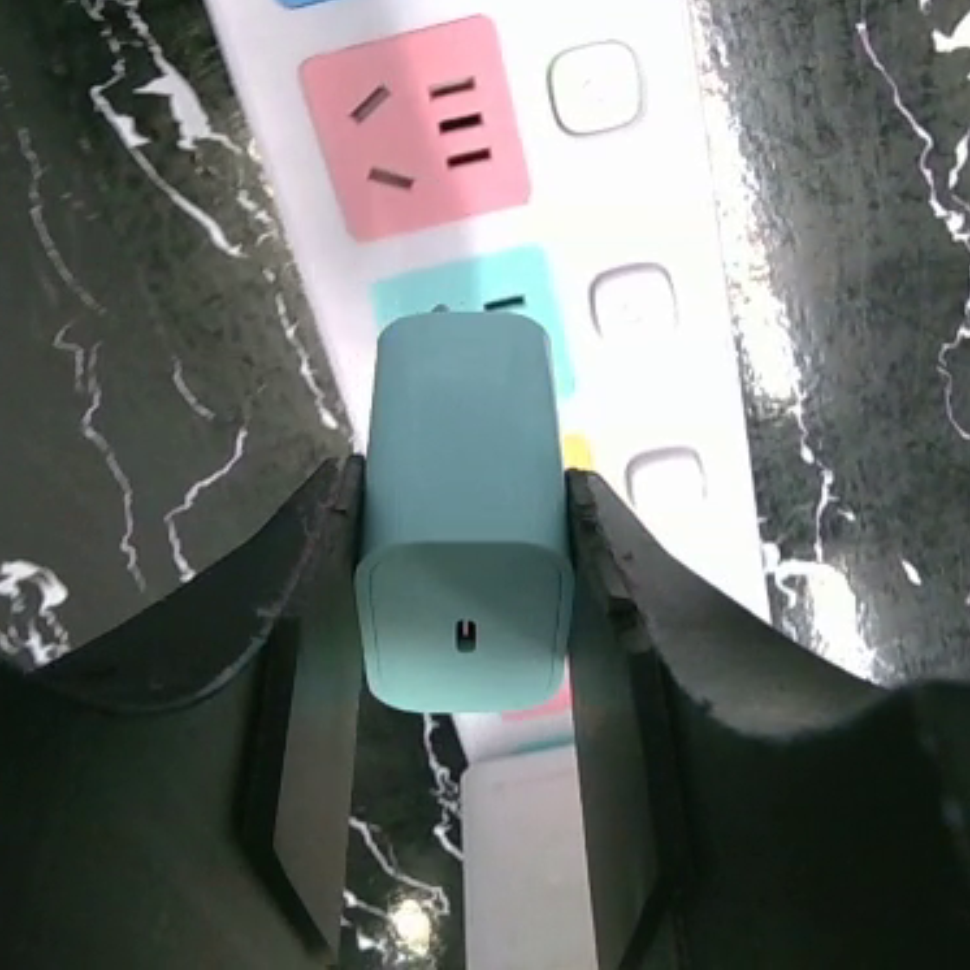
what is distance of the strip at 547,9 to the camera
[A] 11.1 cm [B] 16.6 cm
[B] 16.6 cm

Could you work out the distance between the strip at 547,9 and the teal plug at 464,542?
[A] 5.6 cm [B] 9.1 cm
[B] 9.1 cm

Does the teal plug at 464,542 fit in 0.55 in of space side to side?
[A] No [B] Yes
[A] No

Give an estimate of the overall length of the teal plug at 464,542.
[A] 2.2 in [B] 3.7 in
[A] 2.2 in

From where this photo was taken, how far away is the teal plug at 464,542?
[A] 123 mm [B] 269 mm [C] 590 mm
[A] 123 mm

